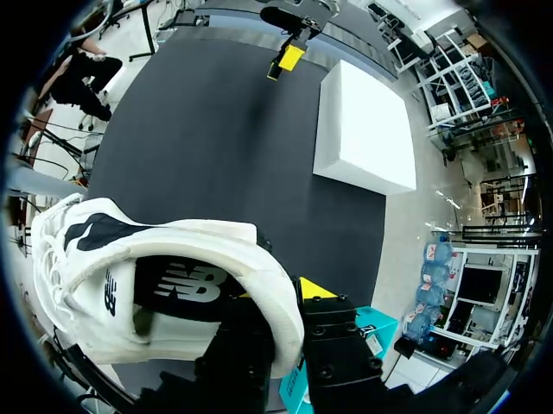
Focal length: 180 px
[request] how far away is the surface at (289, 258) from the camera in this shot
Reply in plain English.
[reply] 46.8 centimetres from the camera.
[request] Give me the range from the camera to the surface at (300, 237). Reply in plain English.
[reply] Around 48.1 centimetres.
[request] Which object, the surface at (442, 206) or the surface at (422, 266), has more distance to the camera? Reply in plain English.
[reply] The more distant is the surface at (442, 206).
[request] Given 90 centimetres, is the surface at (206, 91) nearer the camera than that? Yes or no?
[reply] Yes.
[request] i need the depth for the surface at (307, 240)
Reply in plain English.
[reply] About 48.7 centimetres from the camera.
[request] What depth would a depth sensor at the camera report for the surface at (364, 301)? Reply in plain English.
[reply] 54.9 centimetres.
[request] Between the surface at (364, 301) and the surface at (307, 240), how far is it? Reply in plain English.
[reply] I get 33.0 centimetres.
